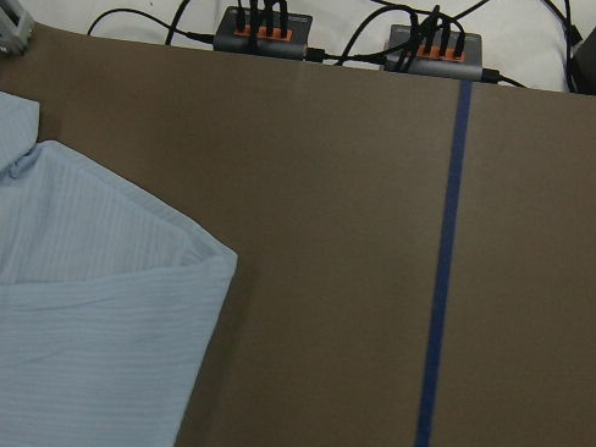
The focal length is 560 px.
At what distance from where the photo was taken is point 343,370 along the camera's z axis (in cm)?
40.1

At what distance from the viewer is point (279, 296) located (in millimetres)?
418

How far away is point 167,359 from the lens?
0.404m

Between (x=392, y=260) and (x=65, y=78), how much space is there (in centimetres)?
31.2

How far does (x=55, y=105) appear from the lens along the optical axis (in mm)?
471

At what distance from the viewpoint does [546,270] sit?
0.418 meters

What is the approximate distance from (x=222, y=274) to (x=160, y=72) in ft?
0.612

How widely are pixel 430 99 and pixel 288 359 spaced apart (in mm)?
236

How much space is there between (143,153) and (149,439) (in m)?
0.218

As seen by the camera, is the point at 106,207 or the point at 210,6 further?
the point at 210,6

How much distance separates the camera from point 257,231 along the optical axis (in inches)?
17.05

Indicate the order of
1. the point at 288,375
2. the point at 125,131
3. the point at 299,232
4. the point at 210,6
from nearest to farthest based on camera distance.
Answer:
1. the point at 288,375
2. the point at 299,232
3. the point at 125,131
4. the point at 210,6

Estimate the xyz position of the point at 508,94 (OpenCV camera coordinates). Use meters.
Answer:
(0.171, -0.105, 0.461)

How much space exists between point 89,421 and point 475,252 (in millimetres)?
304

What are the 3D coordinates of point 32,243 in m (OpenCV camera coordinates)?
(-0.206, 0.016, 0.436)

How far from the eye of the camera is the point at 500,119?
45.4 cm

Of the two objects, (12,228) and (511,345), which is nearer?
(511,345)

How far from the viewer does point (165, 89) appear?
1.547ft

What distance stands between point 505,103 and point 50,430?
0.423 m

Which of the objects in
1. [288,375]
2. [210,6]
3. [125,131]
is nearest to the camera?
[288,375]

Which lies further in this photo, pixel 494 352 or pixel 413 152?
pixel 413 152

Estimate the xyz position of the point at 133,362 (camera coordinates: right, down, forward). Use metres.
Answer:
(-0.118, 0.100, 0.404)

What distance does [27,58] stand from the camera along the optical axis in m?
0.481
